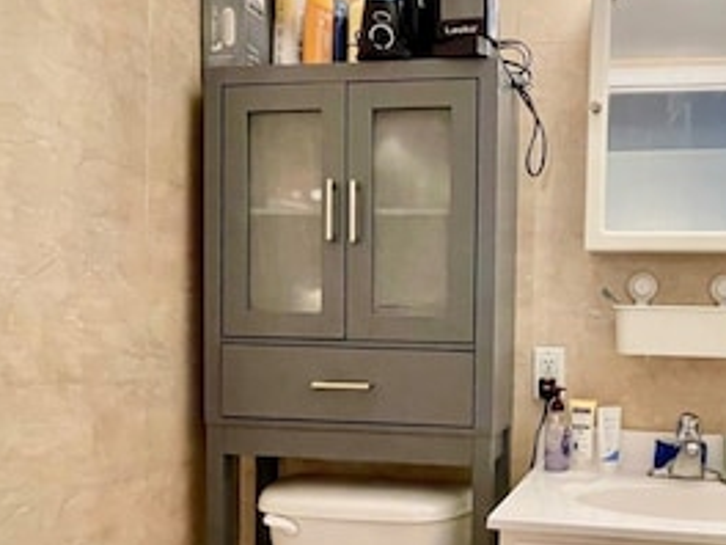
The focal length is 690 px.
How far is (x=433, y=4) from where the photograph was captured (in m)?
1.58

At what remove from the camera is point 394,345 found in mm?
1487

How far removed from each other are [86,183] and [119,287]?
0.20m

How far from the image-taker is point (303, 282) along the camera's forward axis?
1.62 m

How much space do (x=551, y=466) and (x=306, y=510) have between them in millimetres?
544

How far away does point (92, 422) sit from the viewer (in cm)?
144

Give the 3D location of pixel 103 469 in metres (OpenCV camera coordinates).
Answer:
(-0.46, 0.39, 1.45)

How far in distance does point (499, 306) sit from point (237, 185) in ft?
2.07

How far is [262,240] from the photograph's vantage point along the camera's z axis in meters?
1.67

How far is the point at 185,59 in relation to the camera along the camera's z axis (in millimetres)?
1731

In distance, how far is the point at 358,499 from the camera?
1.46 m

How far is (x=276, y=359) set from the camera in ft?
5.24

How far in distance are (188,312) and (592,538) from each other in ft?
3.38

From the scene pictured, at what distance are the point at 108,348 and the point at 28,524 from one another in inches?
13.4

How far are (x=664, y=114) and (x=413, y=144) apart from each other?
56cm

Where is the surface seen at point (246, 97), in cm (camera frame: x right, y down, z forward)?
(-22, -36, 168)

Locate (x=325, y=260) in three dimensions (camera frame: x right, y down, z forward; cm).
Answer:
(-5, -2, 157)

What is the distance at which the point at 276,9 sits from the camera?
5.86 feet
